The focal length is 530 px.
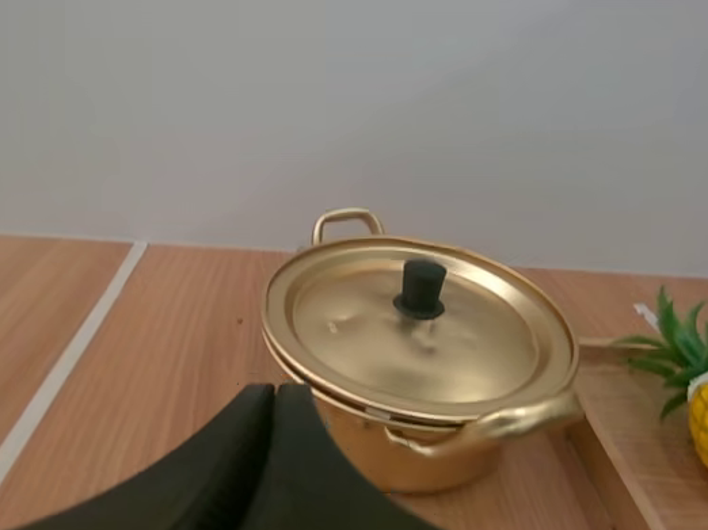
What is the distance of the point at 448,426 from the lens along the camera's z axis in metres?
0.224

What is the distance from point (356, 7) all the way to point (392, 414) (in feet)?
1.032

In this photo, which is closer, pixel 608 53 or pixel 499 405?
pixel 499 405

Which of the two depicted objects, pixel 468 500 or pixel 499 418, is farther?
pixel 468 500

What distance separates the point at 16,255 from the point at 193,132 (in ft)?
0.618

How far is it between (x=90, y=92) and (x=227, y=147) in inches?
4.60

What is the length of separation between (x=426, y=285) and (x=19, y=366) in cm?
26.2

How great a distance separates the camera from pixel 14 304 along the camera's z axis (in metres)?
0.384

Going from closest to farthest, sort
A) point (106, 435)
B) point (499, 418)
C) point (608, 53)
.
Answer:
point (499, 418) → point (106, 435) → point (608, 53)

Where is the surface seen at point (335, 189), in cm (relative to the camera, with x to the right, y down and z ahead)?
(-1.7, -6.8, 47.3)

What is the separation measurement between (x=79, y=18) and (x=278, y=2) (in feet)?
0.502

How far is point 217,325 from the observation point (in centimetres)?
38.8

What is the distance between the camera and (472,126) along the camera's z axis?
45.2cm

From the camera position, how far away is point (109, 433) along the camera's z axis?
289mm

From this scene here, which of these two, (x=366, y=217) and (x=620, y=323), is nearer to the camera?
(x=366, y=217)

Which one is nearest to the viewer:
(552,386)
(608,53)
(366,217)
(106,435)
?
(552,386)

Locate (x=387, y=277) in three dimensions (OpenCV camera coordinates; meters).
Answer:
(0.020, 0.008, 0.325)

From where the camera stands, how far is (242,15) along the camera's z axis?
400 mm

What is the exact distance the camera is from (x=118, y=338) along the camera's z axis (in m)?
0.363

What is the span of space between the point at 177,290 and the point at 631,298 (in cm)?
40.0

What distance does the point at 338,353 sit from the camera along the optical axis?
0.857 feet

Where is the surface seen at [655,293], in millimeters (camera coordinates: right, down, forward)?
(280, 27, 500)

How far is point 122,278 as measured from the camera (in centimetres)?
42.9
